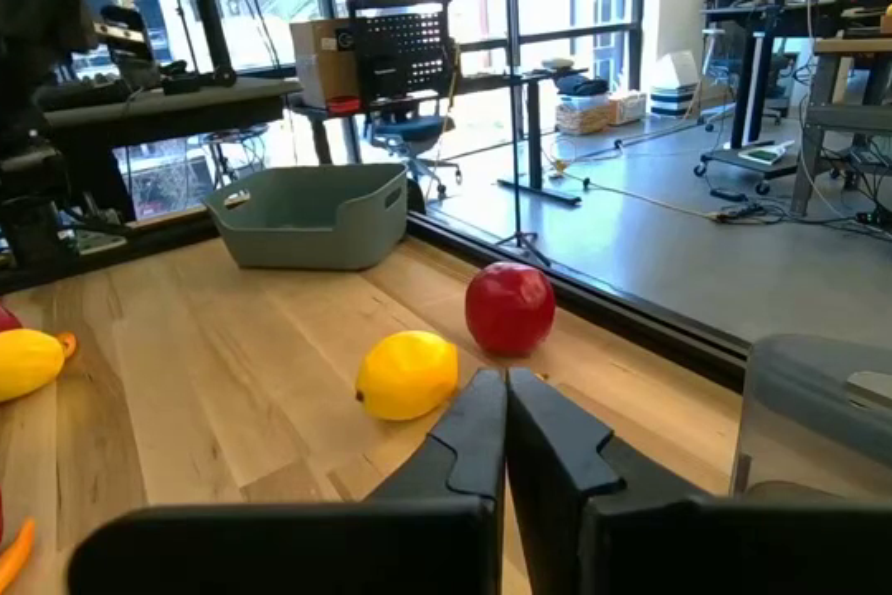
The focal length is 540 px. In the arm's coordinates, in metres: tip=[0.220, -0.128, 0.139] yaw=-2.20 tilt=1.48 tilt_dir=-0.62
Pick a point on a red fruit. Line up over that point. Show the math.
Red fruit: pixel (512, 308)
Where the gripper would land: below the image
Error right in the image ≈ 0.016 m
Error up in the image ≈ 0.237 m
Image right, in the arm's axes = (cos(yaw), sin(yaw)) = (cos(-2.20), sin(-2.20)) = (-0.589, -0.808)
Image up, in the arm's axes = (-sin(yaw), cos(yaw)) = (0.808, -0.589)
Move = error right * image right + error up * image up = 0.016 * (-0.589, -0.808) + 0.237 * (0.808, -0.589) = (0.182, -0.153) m
New position = tip + move = (0.220, -0.128) + (0.182, -0.153) = (0.402, -0.281) m
Length of the move = sqrt(0.182^2 + (-0.153)^2) = 0.238 m
Lined up already (within 0.02 m)? 0.238 >= 0.02, so no
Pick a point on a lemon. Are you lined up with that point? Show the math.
Lemon: pixel (408, 374)
Where the gripper would land: below the image
Error right in the image ≈ -0.051 m
Error up in the image ≈ 0.175 m
Image right, in the arm's axes = (cos(yaw), sin(yaw)) = (cos(-2.20), sin(-2.20)) = (-0.589, -0.808)
Image up, in the arm's axes = (-sin(yaw), cos(yaw)) = (0.808, -0.589)
Move = error right * image right + error up * image up = -0.051 * (-0.589, -0.808) + 0.175 * (0.808, -0.589) = (0.171, -0.062) m
New position = tip + move = (0.220, -0.128) + (0.171, -0.062) = (0.391, -0.190) m
Length of the move = sqrt(0.171^2 + (-0.062)^2) = 0.182 m
Lined up (within 0.02 m)? 0.182 >= 0.02, so no
